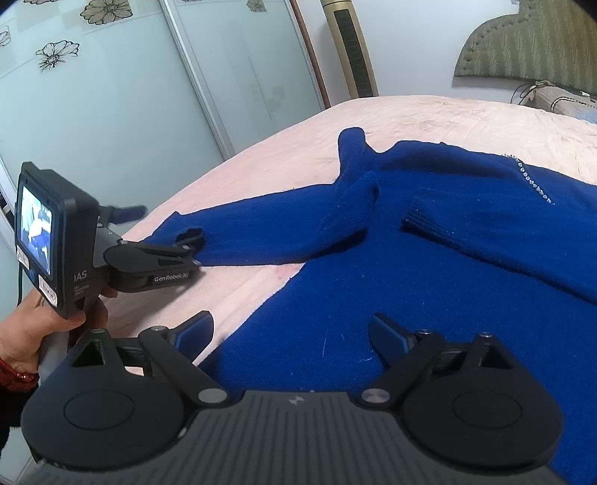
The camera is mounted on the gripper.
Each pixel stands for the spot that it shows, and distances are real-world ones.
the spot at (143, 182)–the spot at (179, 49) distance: 484 mm
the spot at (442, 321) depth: 140 mm
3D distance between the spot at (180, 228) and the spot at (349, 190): 206 mm
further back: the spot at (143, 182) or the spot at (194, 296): The spot at (143, 182)
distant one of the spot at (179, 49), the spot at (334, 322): The spot at (179, 49)
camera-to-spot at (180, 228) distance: 316 mm
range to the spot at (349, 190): 227 mm
